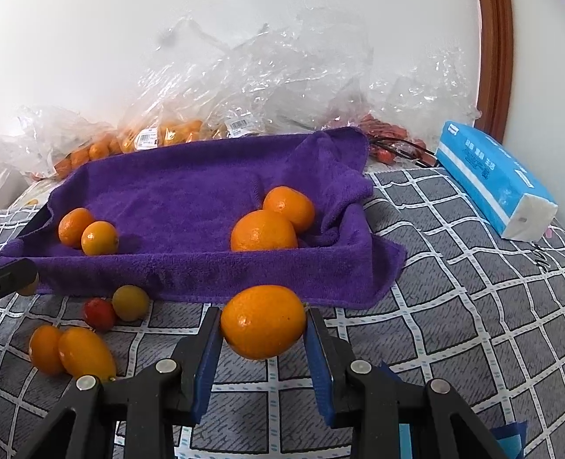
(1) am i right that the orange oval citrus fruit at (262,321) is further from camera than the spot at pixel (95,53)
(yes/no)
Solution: No.
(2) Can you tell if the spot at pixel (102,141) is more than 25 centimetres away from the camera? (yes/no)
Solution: Yes.
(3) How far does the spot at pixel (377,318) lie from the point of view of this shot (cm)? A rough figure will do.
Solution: Close to 15 centimetres.
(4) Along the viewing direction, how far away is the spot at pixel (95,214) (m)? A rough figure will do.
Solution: That's 0.26 metres.
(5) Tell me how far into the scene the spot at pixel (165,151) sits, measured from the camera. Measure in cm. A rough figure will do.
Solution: Somewhere near 31 centimetres.
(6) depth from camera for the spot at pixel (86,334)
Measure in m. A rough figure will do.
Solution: Around 0.12 metres.
